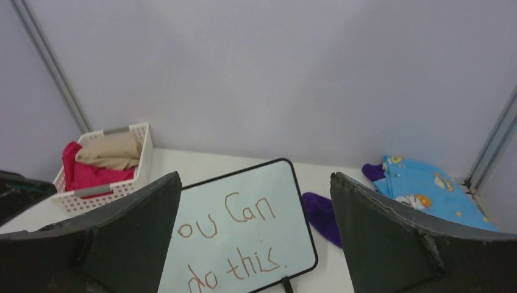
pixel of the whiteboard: (244, 226)
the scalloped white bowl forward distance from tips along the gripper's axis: Scalloped white bowl not found
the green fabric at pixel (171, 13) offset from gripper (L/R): Can't see any green fabric
